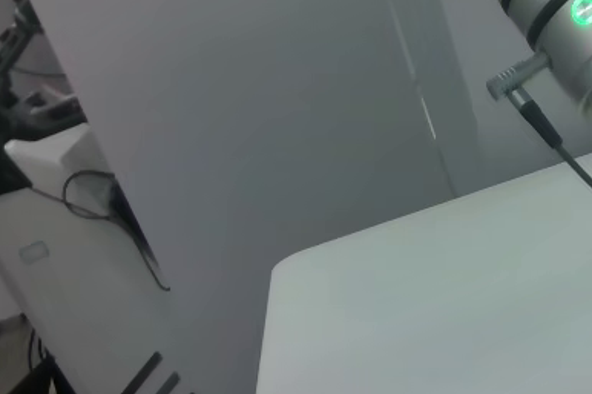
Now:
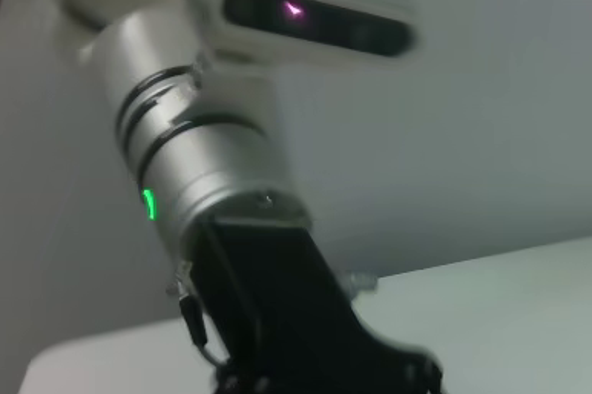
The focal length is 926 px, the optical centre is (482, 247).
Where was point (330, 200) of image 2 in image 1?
[494, 115]
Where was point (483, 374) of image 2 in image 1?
out of view
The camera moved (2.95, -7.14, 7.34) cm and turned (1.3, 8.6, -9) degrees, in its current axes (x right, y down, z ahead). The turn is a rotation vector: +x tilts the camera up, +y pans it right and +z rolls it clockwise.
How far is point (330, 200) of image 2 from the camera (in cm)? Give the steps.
In image 1: (494, 115)
Lens distortion: small
Without the rotation = (494, 115) rotated by (-1.3, -8.6, 9) degrees = (374, 128)
Parallax in y = 128 - 200 = -72 px
Pixels from centre = 128 - 247 = -119 px
Depth = (focal length * move down - pixels from centre * move ahead) / parallax = (926 * (-7.14) - (-119) * 7.34) / (-72) = (-6611.64 - (-873.46)) / (-72) = -5738.18 / (-72) = 79.7 cm
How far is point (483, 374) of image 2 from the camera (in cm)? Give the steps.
In image 1: out of view, so can't triangulate
Estimated depth ≈ 61.6 cm
